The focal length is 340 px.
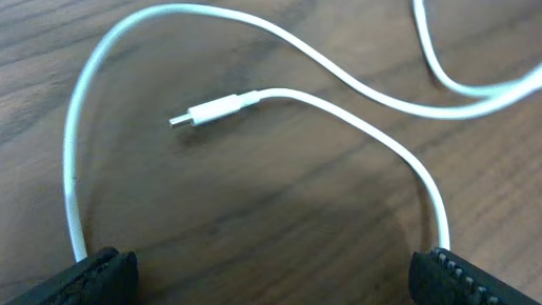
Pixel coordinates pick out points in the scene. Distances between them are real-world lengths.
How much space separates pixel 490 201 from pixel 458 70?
5.4cm

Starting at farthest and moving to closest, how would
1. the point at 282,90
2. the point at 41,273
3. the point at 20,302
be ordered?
the point at 282,90 > the point at 41,273 > the point at 20,302

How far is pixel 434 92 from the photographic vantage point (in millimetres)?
132

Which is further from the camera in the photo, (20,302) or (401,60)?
(401,60)

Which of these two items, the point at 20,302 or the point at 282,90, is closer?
the point at 20,302

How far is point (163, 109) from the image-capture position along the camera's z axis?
0.123 m

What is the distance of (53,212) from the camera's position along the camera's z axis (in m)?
0.108

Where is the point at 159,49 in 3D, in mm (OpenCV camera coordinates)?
(-43, -40, 132)

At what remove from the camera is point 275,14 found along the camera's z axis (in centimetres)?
14.2

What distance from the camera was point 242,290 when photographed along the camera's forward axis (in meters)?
0.102

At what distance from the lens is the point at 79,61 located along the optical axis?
0.422 ft

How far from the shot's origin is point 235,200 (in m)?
0.112

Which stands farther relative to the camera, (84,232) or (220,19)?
(220,19)

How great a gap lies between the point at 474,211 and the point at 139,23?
143 millimetres

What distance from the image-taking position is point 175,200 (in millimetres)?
111

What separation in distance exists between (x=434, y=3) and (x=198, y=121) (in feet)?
0.384

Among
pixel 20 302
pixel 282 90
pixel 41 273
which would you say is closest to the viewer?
pixel 20 302

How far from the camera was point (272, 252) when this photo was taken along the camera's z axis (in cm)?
10.6

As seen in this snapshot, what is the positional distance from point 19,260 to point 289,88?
0.103 m

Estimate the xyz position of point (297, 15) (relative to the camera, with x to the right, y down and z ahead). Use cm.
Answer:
(1.1, -5.8, 14.3)

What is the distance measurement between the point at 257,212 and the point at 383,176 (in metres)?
0.045

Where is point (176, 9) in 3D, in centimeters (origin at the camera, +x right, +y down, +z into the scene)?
(-3.9, -5.9, 14.0)

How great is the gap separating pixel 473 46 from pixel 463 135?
0.044 m
